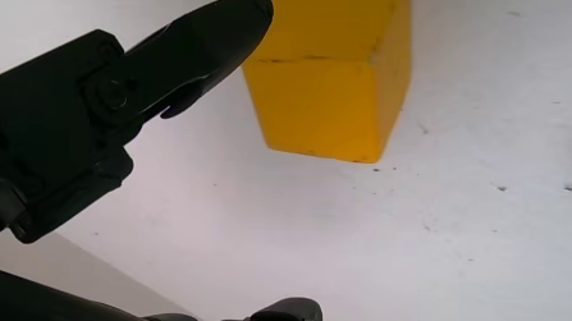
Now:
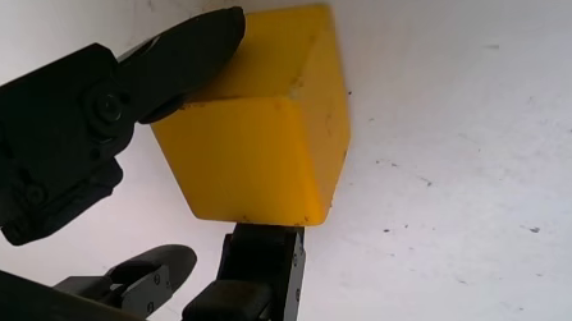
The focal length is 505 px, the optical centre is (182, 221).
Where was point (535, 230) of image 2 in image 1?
[502, 189]
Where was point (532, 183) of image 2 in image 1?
[512, 146]
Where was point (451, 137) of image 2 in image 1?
[456, 92]
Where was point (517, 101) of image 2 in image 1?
[520, 69]
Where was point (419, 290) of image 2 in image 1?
[387, 231]
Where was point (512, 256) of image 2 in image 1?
[476, 210]
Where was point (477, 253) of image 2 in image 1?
[448, 204]
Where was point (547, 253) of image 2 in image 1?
[505, 212]
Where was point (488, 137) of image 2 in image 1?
[487, 97]
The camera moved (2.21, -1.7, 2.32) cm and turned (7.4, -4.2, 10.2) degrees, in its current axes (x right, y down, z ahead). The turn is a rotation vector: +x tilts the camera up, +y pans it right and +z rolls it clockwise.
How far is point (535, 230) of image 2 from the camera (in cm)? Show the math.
Match in image 1: (502, 189)
Lens distortion: small
With the camera's turn undone = (502, 189) rotated by (-7.4, 4.2, -10.2) degrees = (548, 192)
Parallax in y = 192 - 230 = -38 px
Pixels from centre = 192 - 221 = -29 px
Depth = (focal length * move down - pixels from centre * move ahead) / parallax = (505 * (-1.7) - (-29) * 2.32) / (-38) = (-858.5 - (-67.28)) / (-38) = -791.22 / (-38) = 20.8 cm
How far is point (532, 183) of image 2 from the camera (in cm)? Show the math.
Match in image 1: (512, 146)
Lens distortion: too large to triangulate
Estimated depth ≈ 18.7 cm
